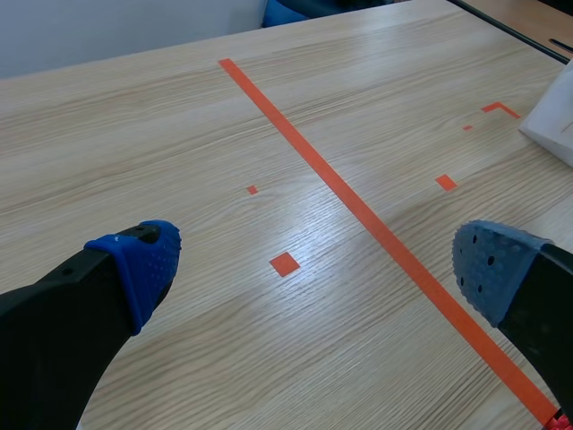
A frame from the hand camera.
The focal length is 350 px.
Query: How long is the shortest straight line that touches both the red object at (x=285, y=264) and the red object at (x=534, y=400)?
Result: 3.0 inches
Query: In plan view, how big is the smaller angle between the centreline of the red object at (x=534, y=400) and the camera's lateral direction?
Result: 56 degrees
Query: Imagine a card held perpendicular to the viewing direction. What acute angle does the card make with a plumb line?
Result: 55 degrees
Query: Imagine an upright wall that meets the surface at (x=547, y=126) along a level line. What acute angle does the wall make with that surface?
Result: 17 degrees
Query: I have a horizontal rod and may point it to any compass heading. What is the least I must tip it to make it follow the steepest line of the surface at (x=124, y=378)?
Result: 0 degrees
